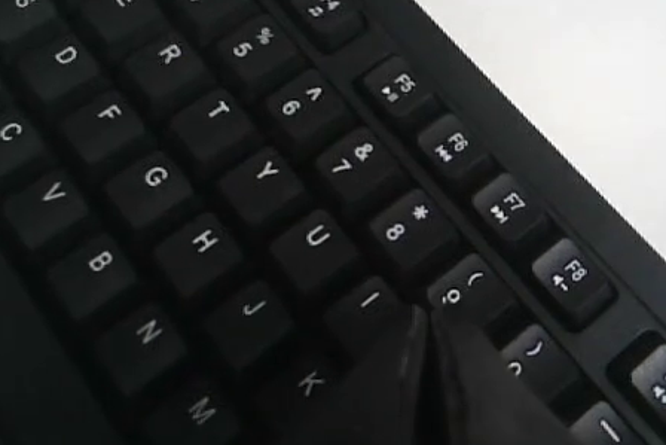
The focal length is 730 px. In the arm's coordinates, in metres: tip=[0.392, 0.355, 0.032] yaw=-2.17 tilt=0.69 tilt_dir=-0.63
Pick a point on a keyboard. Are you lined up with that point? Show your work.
Keyboard: at (219, 168)
Spot straight below the gripper: (420, 404)
Offset right in the picture ≈ -0.045 m
Offset up in the picture ≈ 0.050 m
Picture right, in the arm's axes = (cos(yaw), sin(yaw)) = (cos(-2.17), sin(-2.17)) = (-0.564, -0.826)
Picture up, in the arm's axes = (-sin(yaw), cos(yaw)) = (0.826, -0.564)
Move = offset right × picture right + offset up × picture up = -0.045 × (-0.564, -0.826) + 0.050 × (0.826, -0.564) = (0.067, 0.009) m
Goal = tip + move = (0.392, 0.355) + (0.067, 0.009) = (0.459, 0.364) m
Distance to move = √(0.067² + 0.009²) = 0.068 m
Lined up (within 0.02 m)? 0.068 ≥ 0.02, so no
